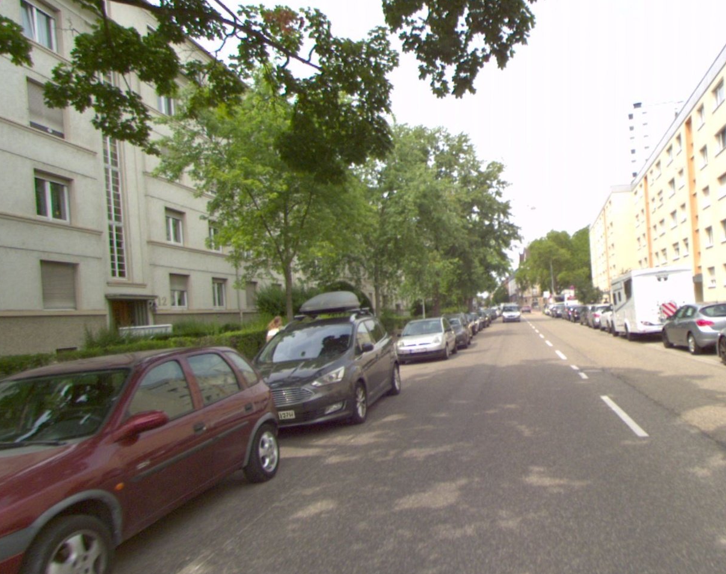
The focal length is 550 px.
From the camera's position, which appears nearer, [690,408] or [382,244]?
[690,408]

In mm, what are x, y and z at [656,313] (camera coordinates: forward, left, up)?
(18296, -10900, -922)

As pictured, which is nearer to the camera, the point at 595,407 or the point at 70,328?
the point at 595,407

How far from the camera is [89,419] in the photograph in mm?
5243

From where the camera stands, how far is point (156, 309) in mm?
27101

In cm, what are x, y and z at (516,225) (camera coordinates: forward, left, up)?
(5182, -1527, 609)

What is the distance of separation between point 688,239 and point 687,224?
148 cm

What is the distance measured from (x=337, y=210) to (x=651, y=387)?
11.7 meters

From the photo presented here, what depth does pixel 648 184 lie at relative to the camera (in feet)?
177

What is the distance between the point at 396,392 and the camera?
10.9 meters

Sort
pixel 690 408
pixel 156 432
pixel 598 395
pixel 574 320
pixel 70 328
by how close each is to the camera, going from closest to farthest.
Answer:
pixel 156 432 < pixel 690 408 < pixel 598 395 < pixel 70 328 < pixel 574 320

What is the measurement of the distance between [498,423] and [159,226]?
23.2 meters

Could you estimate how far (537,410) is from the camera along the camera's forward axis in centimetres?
844

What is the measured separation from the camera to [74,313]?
74.7 ft

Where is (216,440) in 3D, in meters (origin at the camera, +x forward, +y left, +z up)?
(5.05, 1.12, -1.29)

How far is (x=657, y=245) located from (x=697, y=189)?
561 inches

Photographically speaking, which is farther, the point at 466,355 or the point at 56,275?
the point at 56,275

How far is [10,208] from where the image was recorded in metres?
20.9

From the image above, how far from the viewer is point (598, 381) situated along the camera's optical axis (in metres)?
10.8

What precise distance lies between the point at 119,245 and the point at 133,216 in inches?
57.4

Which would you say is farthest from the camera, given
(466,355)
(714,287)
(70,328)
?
(714,287)

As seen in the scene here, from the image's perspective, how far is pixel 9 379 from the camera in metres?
11.0

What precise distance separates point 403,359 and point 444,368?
2.03 m
